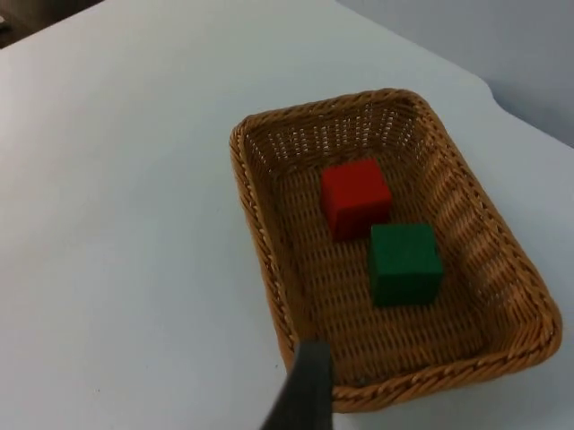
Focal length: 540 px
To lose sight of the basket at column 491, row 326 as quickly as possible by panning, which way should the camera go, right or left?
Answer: left
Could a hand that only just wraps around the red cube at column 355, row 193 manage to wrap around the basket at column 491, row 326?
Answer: no
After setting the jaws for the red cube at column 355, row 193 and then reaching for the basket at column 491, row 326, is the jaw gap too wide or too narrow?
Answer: too narrow
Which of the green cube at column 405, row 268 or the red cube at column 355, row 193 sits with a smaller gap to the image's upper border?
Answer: the red cube
